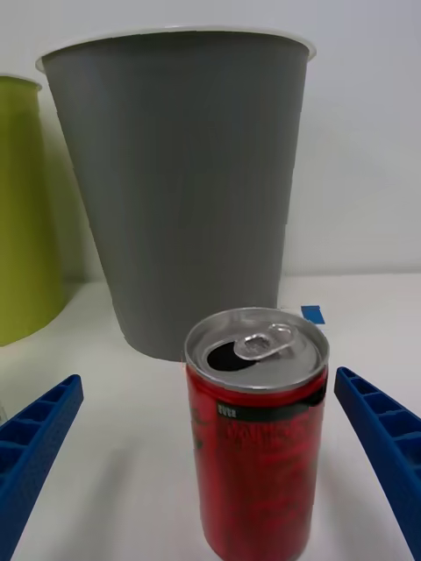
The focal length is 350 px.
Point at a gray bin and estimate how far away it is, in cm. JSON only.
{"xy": [188, 175], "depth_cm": 21.8}
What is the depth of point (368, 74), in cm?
35.7
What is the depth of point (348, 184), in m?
0.405
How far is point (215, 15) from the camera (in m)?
0.340
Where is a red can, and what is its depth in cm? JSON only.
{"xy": [257, 429], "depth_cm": 11.0}
